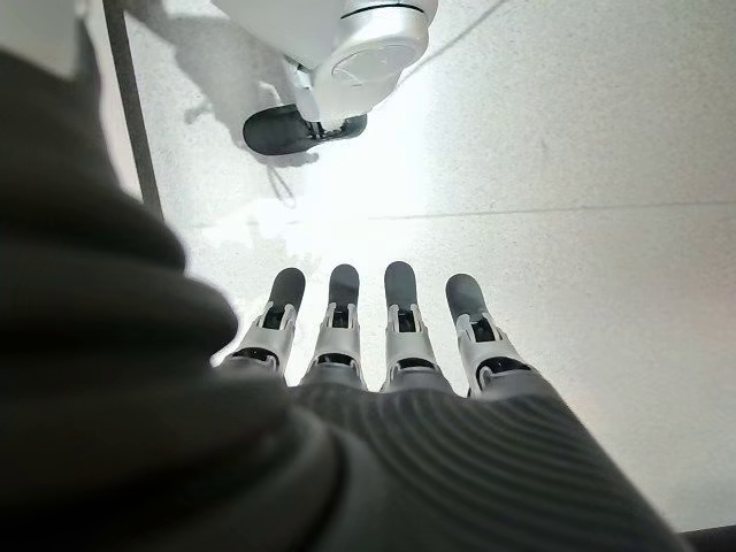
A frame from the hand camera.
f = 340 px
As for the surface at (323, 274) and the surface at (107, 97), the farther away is the surface at (323, 274).
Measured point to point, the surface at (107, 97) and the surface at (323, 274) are 36.8cm apart.
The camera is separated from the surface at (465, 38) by 50.4cm.
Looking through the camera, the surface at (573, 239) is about 60.2cm away.
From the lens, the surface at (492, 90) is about 53.0cm away.
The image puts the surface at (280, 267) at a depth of 57.2cm.
